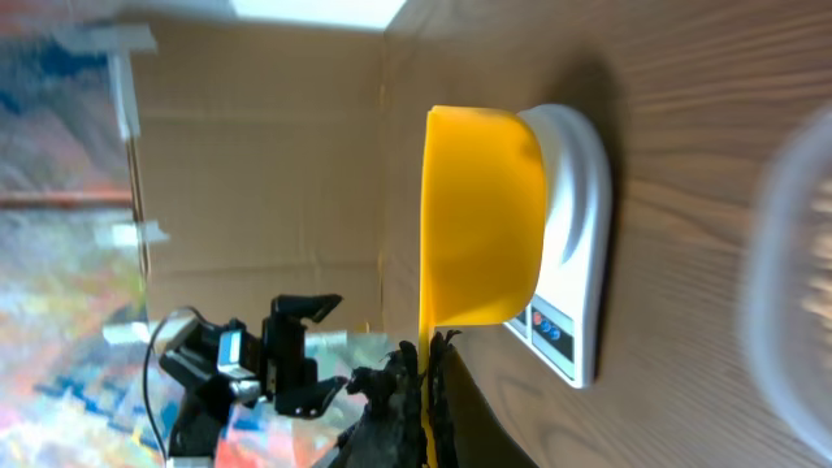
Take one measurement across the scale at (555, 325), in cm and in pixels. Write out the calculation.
Real size: about 21.5 cm
Opposite edges: (552, 368), (568, 108)
Apparent size = sqrt((568 - 552)^2 + (368 - 108)^2) = 260 px
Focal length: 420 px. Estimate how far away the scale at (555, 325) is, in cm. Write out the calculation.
Depth = focal length * real size / apparent size = 420 * 21.5 / 260 = 34.7 cm
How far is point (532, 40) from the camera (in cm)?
40.1
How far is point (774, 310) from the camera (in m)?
0.203
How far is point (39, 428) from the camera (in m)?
1.071
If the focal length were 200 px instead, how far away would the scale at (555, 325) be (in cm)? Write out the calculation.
Depth = focal length * real size / apparent size = 200 * 21.5 / 260 = 16.5 cm
